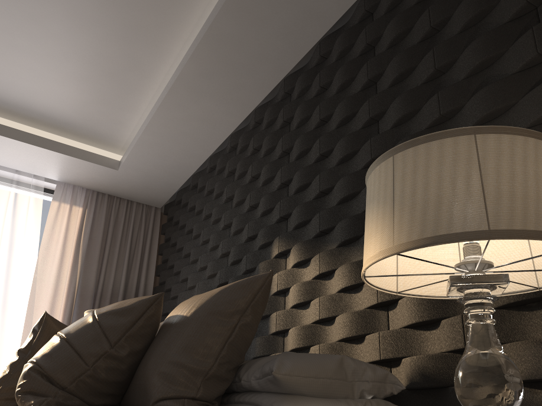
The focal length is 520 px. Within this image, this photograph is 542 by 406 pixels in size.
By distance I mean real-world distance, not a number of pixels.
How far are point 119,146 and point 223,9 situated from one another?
6.99ft

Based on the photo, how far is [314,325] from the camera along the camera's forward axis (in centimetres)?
230

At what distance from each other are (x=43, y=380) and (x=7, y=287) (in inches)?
112

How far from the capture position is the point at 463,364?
0.95 metres

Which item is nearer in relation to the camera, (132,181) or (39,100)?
(39,100)

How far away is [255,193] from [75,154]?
6.07ft

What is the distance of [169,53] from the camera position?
3267 millimetres

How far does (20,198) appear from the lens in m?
4.49

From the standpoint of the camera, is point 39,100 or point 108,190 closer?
point 39,100

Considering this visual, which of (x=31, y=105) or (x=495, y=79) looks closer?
(x=495, y=79)

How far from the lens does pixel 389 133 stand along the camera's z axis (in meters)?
2.08

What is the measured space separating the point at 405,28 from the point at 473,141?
1.34 metres

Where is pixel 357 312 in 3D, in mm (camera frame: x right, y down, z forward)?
(337, 425, 2002)

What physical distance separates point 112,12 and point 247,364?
7.02 ft

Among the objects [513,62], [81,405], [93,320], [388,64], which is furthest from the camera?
[388,64]

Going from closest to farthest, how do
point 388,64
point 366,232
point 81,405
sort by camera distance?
point 366,232
point 81,405
point 388,64

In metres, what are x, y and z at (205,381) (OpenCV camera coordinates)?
(-0.21, 0.58, 1.71)

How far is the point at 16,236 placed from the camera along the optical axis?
4.38 metres

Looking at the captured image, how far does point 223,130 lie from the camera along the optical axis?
12.3 feet

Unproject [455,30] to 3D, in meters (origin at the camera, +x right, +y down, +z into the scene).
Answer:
(0.67, -0.63, 1.84)

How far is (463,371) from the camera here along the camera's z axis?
37.2 inches

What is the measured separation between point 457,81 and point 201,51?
1625 millimetres

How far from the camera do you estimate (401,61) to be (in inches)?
81.3
